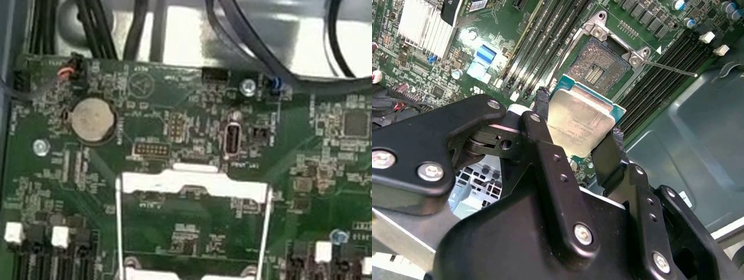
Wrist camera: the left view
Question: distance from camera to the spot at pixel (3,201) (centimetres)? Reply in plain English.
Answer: It's 26.8 centimeters away.

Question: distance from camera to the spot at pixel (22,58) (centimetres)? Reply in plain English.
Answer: It's 27.7 centimeters away.

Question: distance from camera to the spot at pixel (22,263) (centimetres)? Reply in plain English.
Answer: It's 25.8 centimeters away.

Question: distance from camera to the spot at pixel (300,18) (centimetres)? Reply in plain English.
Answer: It's 29.1 centimeters away.

